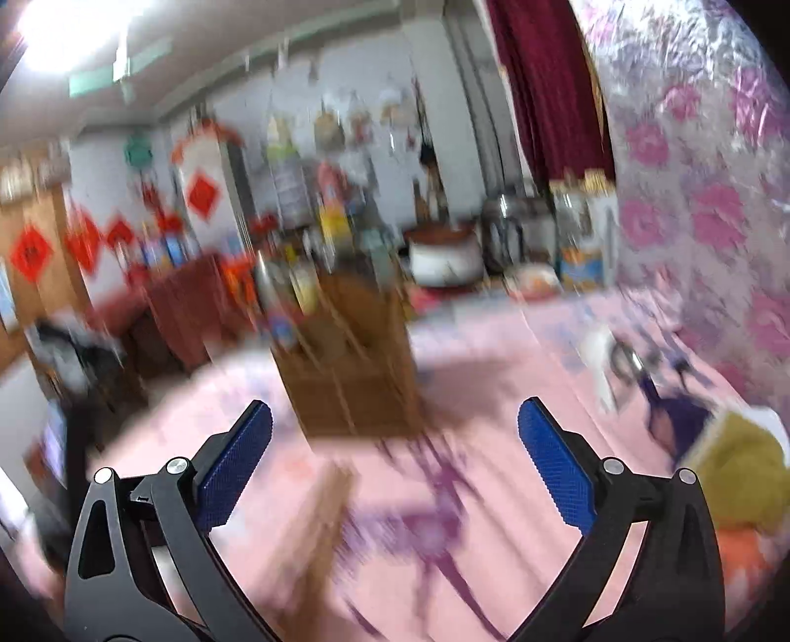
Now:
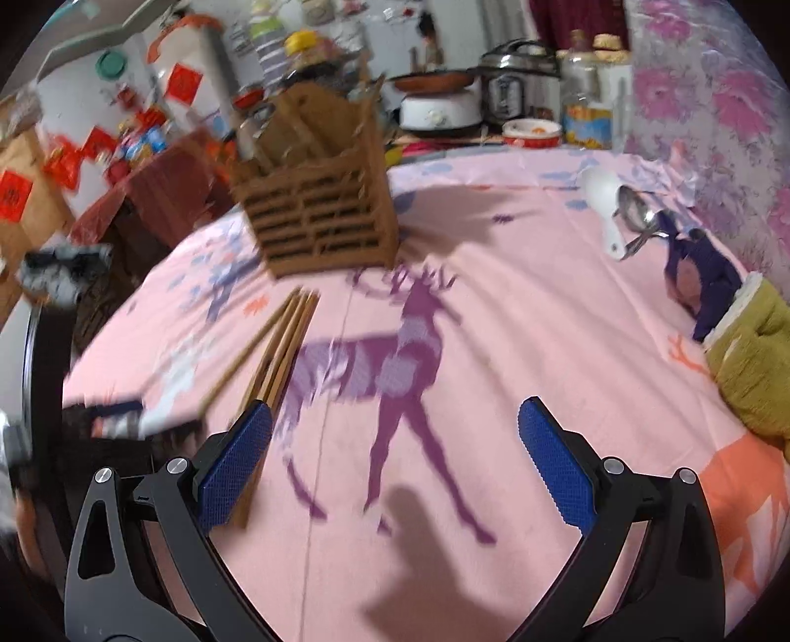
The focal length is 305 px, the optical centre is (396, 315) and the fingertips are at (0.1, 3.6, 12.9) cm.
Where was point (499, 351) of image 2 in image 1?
[516, 525]
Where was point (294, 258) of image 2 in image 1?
[331, 430]
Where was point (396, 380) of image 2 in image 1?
[433, 545]
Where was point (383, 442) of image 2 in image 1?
[428, 591]
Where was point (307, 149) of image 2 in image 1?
[347, 341]
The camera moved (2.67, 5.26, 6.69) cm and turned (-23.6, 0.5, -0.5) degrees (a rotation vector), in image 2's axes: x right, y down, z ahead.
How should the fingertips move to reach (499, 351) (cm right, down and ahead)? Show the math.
Same point in image 1: (516, 525)
Lens distortion: too large to triangulate
Depth by eye ≈ 18.4 cm
Right of the camera ≈ 6.6 cm
Down from the camera ≈ 2.3 cm
From the fingertips = (right, down, depth) - fingertips = (6.6, 2.3, 18.4) - (0.1, 3.6, 12.9) = (6.5, -1.3, 5.5) cm
Between the fingers? no
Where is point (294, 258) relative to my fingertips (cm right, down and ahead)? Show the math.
Same point in image 1: (331, 430)
Lens distortion: too large to triangulate
Depth by eye ≈ 30.0 cm
Right of the camera ≈ -10.6 cm
Down from the camera ≈ -5.9 cm
From the fingertips = (right, down, depth) - fingertips = (-10.6, -5.9, 30.0) - (0.1, 3.6, 12.9) = (-10.7, -9.5, 17.1) cm
Between the fingers? no
